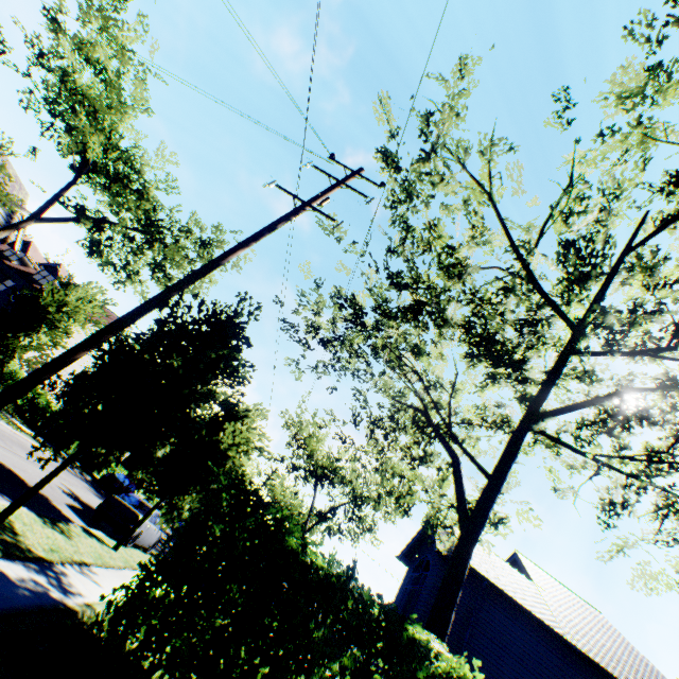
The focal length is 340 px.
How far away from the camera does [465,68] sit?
28.4 feet

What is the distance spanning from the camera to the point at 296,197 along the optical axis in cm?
923

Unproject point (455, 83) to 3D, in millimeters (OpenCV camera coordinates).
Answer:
(3053, -6733, 8922)

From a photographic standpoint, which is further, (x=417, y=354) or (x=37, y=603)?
(x=417, y=354)

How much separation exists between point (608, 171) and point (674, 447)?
6.62 meters

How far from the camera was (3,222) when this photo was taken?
2658 cm

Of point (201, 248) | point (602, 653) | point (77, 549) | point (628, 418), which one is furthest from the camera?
point (201, 248)

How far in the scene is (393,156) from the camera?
34.7 feet

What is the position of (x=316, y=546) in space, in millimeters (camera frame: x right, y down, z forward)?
(-434, 3947, 6461)

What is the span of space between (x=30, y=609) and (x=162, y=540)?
29.1 m

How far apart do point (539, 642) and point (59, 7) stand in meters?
41.7

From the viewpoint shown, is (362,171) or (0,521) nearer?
(0,521)

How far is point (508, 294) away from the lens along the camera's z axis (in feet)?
30.6

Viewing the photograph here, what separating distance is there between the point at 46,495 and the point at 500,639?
730 inches

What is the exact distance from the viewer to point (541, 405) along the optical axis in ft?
28.9

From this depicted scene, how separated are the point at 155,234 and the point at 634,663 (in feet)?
119

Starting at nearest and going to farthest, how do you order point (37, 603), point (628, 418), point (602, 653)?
point (37, 603) < point (628, 418) < point (602, 653)

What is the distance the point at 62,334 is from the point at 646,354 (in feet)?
69.8

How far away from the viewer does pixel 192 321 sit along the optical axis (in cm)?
840

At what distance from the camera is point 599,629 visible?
17.9m

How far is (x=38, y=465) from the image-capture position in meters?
15.2

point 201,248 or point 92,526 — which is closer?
point 92,526

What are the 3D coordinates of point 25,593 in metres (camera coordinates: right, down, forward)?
(-4.71, 3.82, 5.10)
